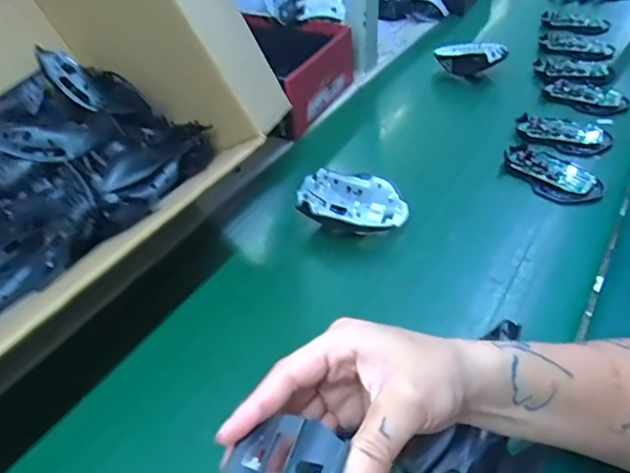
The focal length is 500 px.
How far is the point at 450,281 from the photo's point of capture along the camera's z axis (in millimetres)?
504

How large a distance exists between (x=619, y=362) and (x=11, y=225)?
48.7 centimetres

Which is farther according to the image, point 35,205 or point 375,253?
point 375,253

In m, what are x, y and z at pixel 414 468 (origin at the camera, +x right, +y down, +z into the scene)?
(0.071, 0.164, 0.350)

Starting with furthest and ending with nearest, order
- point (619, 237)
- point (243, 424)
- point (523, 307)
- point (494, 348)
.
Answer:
point (619, 237) → point (523, 307) → point (494, 348) → point (243, 424)

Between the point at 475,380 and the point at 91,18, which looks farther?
the point at 91,18

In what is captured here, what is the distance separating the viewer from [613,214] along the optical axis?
1.775 ft

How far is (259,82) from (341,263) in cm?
25.0

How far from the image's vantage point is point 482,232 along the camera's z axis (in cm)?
54.9

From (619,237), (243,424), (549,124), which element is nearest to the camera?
(243,424)

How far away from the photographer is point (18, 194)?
0.471 metres

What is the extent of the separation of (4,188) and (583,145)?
0.640 meters

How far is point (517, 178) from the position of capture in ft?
1.931

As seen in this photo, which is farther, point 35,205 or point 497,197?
point 497,197

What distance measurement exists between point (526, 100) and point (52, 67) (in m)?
0.618

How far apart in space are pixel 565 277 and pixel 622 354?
0.172 m

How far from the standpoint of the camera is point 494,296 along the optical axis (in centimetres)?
46.5

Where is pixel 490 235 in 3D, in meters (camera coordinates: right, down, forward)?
(0.191, -0.001, 0.539)

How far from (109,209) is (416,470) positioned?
1.090 ft

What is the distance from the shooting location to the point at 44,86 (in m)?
0.530

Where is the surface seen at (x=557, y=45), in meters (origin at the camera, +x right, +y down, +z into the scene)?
(0.402, -0.316, 0.822)

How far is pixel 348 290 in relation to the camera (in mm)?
533

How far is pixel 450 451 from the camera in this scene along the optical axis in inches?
14.00
